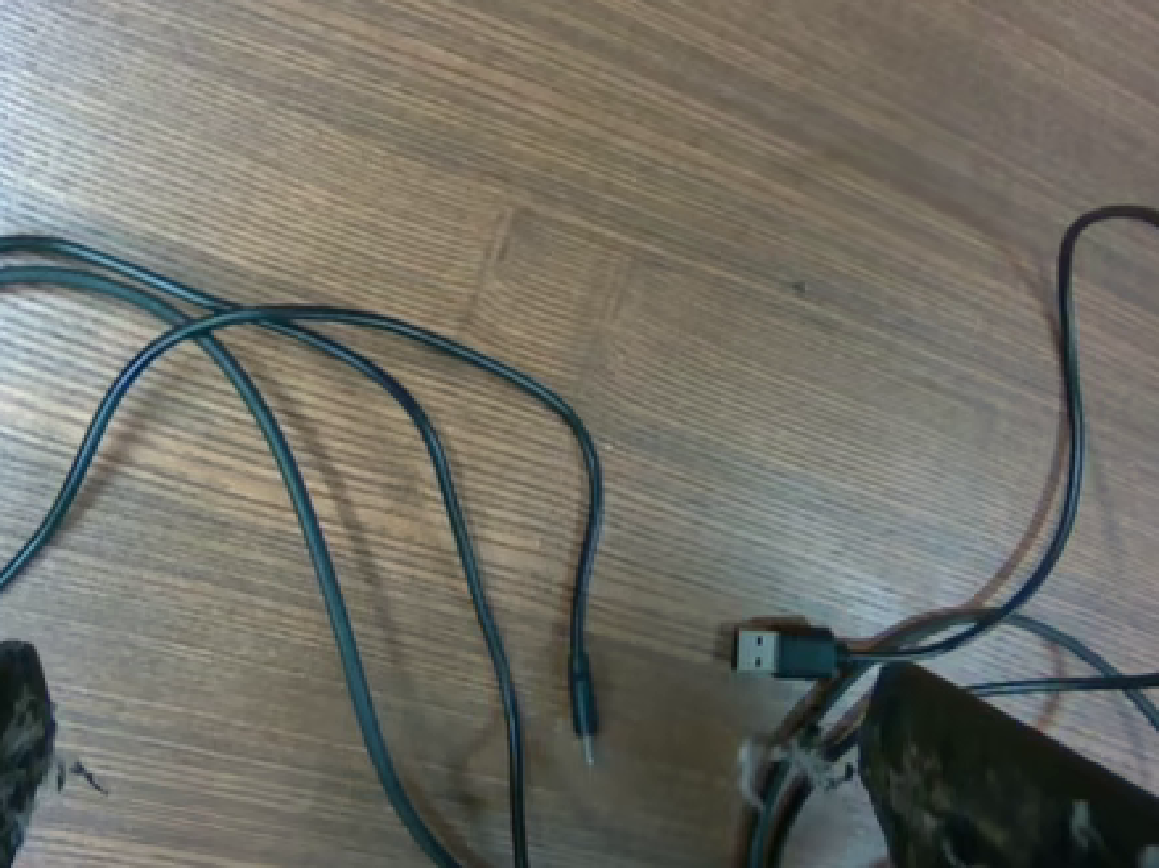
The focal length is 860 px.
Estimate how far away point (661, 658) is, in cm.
24.2
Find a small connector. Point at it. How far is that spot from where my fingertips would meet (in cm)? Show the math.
Where the fingertips would meet: at (460, 698), depth ≈ 9.5 cm
Small connector: at (798, 652), depth ≈ 24.6 cm
Ahead = object depth - fingertip depth = 24.6 - 9.5 = 15.1 cm
Right of the fingertips ≈ 9.6 cm
Down from the fingertips ≈ 4.1 cm
Straight-line distance = sqrt(ahead^2 + right^2 + down^2) = sqrt(15.1^2 + 9.6^2 + 4.1^2) = 18.4 cm
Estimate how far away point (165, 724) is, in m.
0.211
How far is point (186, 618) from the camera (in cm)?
21.2
